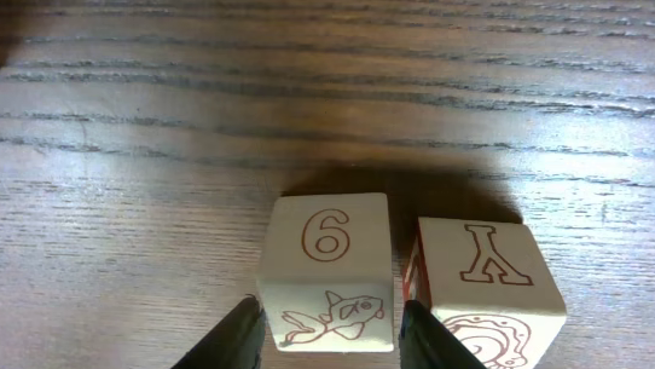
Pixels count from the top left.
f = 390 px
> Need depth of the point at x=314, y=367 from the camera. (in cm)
16.7 centimeters
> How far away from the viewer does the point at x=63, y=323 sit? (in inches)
6.4 inches
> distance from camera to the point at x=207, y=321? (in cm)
15.3 centimeters
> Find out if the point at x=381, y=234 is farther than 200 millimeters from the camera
nope
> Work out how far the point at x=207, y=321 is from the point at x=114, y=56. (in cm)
10.3 centimeters
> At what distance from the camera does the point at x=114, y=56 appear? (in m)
0.092 meters
